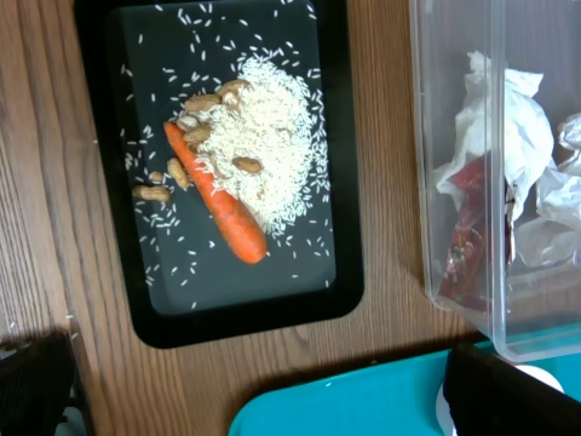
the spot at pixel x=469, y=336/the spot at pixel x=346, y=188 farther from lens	The spot at pixel x=469, y=336.
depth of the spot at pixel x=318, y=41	319 mm.
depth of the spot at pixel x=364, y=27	329 mm.
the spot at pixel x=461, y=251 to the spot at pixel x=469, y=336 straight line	124 mm.
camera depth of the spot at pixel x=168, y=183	308 mm.
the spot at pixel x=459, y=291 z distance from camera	348 mm.
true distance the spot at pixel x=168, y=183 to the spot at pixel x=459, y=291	261 mm.
